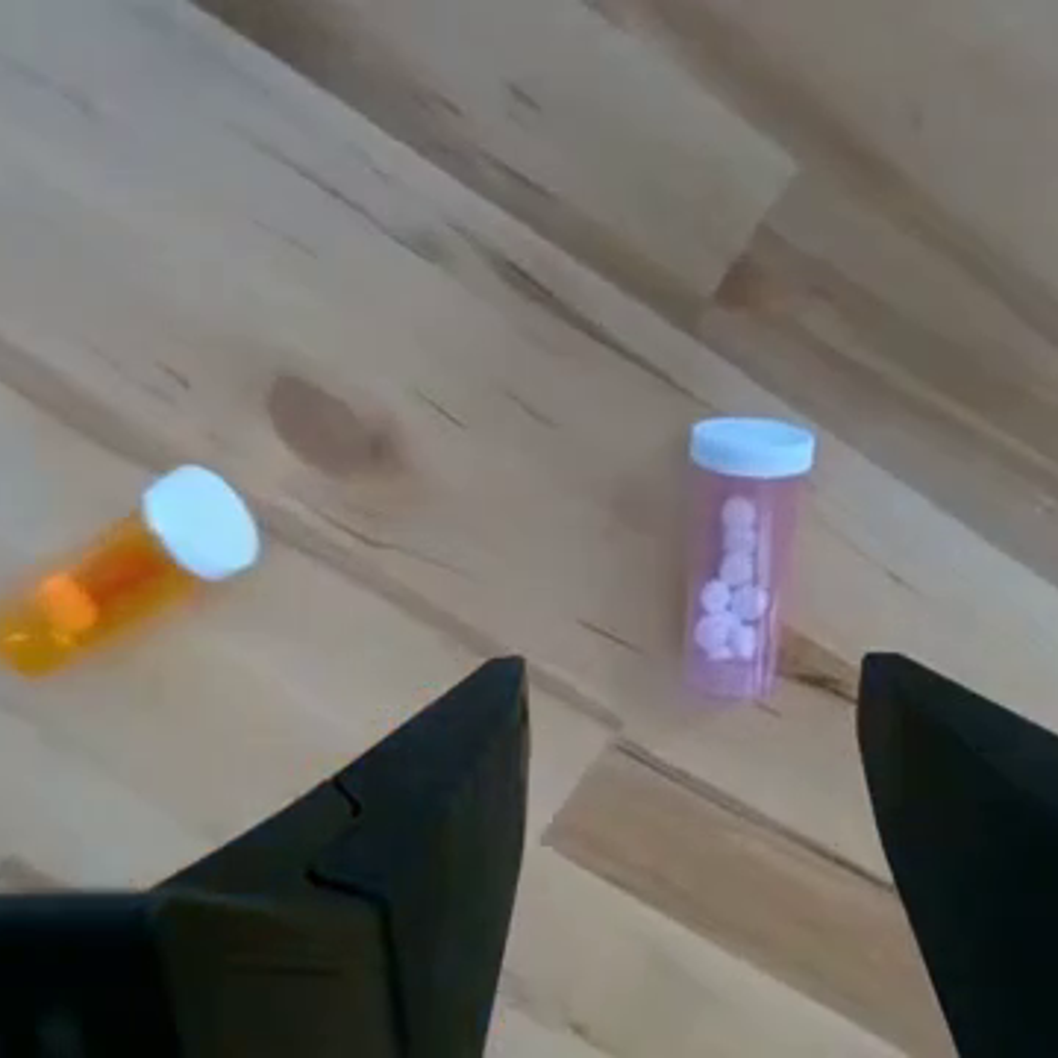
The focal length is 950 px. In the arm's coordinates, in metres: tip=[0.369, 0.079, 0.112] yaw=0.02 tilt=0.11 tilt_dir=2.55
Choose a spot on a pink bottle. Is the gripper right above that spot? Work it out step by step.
Pink bottle: pixel (739, 559)
Spot straight below the gripper: (715, 467)
Error right in the picture: about 0.007 m
Error up in the picture: about -0.022 m
Picture right, in the arm's axes = (cos(yaw), sin(yaw)) = (cos(0.02), sin(0.02)) = (1.000, 0.020)
Picture up, in the arm's axes = (-sin(yaw), cos(yaw)) = (-0.020, 1.000)
Move = error right * picture right + error up * picture up = 0.007 * (1.000, 0.020) + (-0.022) * (-0.020, 1.000) = (0.007, -0.022) m
Goal = tip + move = (0.369, 0.079) + (0.007, -0.022) = (0.376, 0.057) m
Distance to move = sqrt(0.007^2 + (-0.022)^2) = 0.023 m
Lined up (within 0.02 m)? 0.023 >= 0.02, so no
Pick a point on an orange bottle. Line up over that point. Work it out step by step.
Orange bottle: pixel (116, 574)
Spot straight below the gripper: (715, 467)
Error right in the picture: about -0.143 m
Error up in the picture: about -0.026 m
Picture right, in the arm's axes = (cos(yaw), sin(yaw)) = (cos(0.02), sin(0.02)) = (1.000, 0.020)
Picture up, in the arm's axes = (-sin(yaw), cos(yaw)) = (-0.020, 1.000)
Move = error right * picture right + error up * picture up = -0.143 * (1.000, 0.020) + (-0.026) * (-0.020, 1.000) = (-0.142, -0.029) m
Goal = tip + move = (0.369, 0.079) + (-0.142, -0.029) = (0.227, 0.050) m
Distance to move = sqrt((-0.142)^2 + (-0.029)^2) = 0.145 m
Lined up to begin with (within 0.02 m)? 0.145 >= 0.02, so no
